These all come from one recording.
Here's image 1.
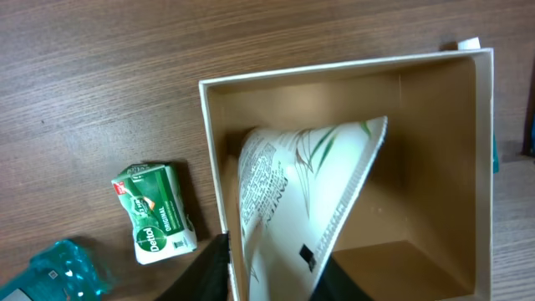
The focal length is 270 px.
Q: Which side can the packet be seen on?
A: Left
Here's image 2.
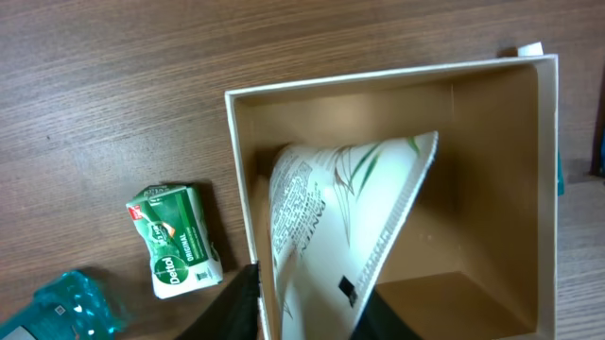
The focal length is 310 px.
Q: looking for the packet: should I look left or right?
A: Left
